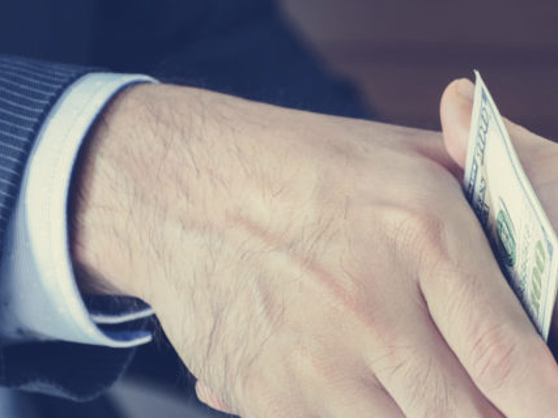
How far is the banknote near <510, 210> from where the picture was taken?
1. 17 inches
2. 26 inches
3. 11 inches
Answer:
1.
